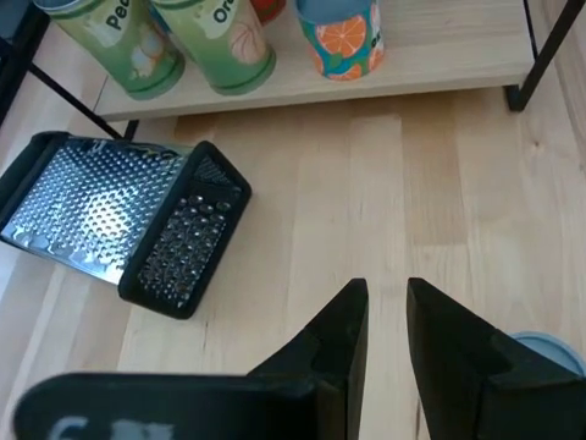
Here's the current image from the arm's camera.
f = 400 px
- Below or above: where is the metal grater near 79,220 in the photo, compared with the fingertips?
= above
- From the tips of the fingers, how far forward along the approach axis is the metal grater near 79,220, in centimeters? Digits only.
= 18.7
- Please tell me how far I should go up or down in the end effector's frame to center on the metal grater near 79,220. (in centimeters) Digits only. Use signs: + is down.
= 4.5
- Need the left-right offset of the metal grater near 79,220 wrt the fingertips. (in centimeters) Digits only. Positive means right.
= -21.7
